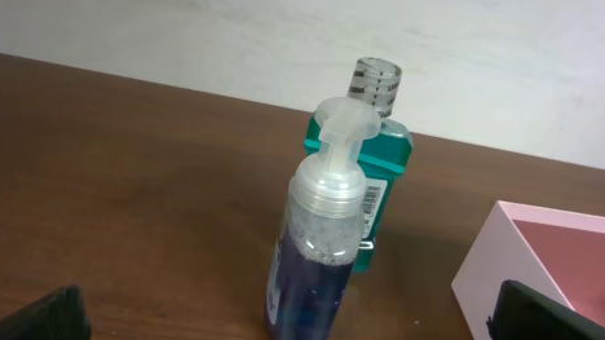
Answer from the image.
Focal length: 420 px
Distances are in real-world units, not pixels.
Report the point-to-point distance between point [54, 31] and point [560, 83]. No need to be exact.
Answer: About 718 millimetres.
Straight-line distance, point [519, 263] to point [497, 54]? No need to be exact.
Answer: About 385 millimetres.
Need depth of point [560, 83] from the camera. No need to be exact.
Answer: About 595 millimetres.
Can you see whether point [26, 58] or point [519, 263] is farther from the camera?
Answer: Point [26, 58].
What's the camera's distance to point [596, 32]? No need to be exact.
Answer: About 558 millimetres.
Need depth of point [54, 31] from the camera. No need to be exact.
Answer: About 573 millimetres.
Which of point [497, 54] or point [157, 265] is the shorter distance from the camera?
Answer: Point [157, 265].
